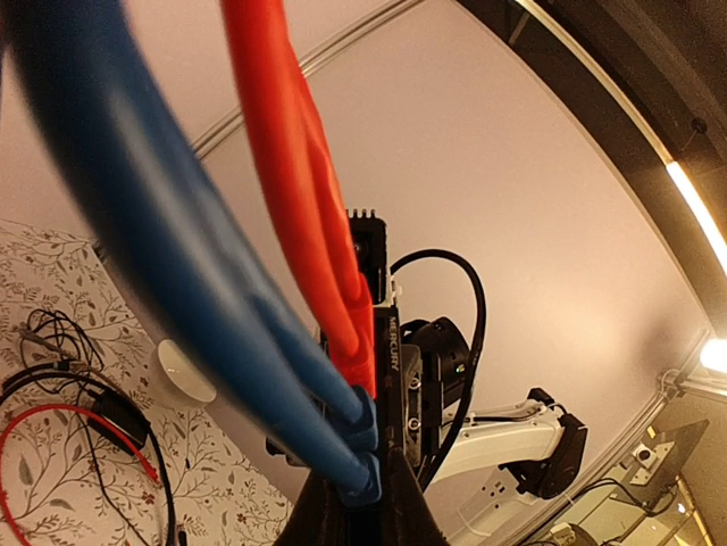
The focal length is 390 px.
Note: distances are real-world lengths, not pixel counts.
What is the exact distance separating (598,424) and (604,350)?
0.16 m

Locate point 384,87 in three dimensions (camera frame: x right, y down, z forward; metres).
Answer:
(0.049, -0.363, 0.723)

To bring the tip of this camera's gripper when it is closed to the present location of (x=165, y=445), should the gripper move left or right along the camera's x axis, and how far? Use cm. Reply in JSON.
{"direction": "left", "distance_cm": 26.7}

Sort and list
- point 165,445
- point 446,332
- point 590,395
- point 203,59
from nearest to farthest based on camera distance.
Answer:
1. point 446,332
2. point 165,445
3. point 203,59
4. point 590,395

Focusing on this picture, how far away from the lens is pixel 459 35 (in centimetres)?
73.2

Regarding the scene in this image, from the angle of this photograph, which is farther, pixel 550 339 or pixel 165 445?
pixel 550 339

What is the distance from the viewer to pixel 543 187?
70.8 cm

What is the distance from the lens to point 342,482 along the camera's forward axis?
6.5 cm

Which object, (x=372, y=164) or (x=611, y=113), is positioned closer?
(x=372, y=164)

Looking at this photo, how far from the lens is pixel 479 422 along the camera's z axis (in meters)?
0.36

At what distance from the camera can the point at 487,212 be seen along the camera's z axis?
704mm

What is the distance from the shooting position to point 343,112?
0.72 meters

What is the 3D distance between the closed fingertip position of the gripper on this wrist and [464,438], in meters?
0.28

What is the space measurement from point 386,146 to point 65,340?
63.0 cm

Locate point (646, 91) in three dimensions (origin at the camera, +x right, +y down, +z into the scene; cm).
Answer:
(181.1, -111.0, 180.4)

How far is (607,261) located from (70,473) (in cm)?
93.3

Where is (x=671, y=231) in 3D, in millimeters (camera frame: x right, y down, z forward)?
(2096, -242, 2011)

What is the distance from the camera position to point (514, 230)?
2.298ft

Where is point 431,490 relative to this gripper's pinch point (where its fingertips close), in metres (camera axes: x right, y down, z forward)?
(0.139, 0.386, 0.573)

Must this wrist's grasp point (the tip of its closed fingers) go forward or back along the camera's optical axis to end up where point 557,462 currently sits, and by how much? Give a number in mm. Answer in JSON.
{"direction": "forward", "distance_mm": 280}

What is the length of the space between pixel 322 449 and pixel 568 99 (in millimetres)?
2724

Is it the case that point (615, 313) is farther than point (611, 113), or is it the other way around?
point (611, 113)

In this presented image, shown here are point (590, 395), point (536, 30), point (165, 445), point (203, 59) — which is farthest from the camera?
point (536, 30)

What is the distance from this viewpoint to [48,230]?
0.51 m

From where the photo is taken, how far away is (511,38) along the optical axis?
203.6 cm

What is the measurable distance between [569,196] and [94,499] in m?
0.90

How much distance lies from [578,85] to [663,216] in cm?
103.5
